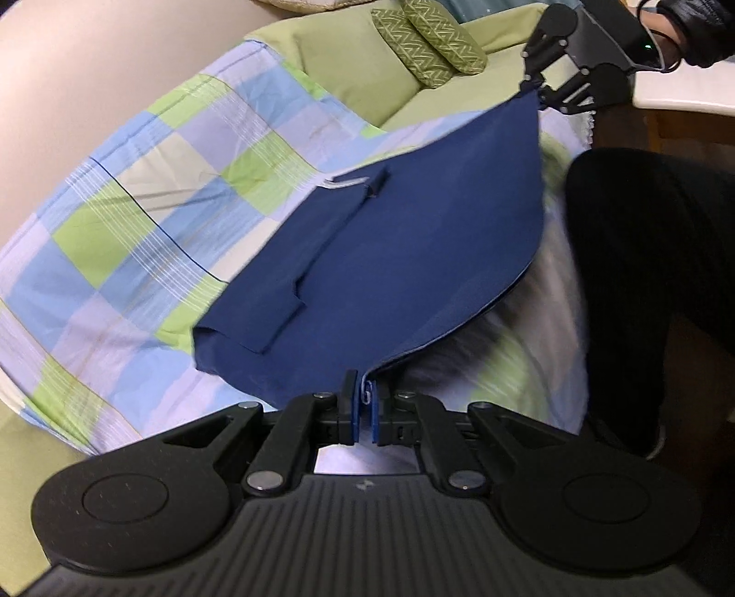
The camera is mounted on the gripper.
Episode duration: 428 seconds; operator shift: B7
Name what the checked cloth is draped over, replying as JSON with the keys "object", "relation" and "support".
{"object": "checked cloth", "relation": "on", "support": "green sofa"}
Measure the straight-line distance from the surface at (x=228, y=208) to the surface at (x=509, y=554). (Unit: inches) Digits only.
28.0
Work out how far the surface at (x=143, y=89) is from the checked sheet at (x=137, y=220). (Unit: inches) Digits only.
23.0
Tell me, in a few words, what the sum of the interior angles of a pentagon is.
540 degrees
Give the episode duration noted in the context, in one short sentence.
The episode duration is 428 seconds.
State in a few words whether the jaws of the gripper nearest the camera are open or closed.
Closed on the fabric
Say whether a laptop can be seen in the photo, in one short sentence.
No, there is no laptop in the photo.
